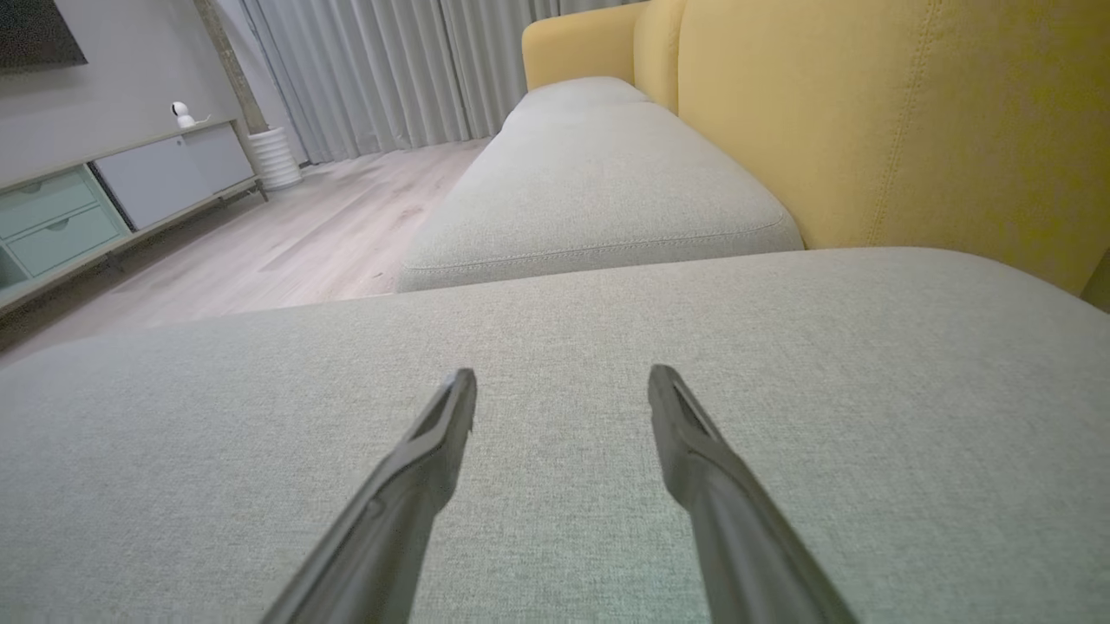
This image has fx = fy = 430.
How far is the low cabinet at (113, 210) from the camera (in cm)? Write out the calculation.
True size ≈ 36.7 cm
Endpoints: (88, 158), (129, 244)
Size in the image = sqrt((129 - 88)^2 + (244 - 158)^2) = 95 px
Depth = focal length * true size / size in the image = 430 * 36.7 / 95 = 166.1 cm
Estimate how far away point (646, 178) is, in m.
0.641
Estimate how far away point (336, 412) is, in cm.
25.8
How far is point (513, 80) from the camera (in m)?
3.157
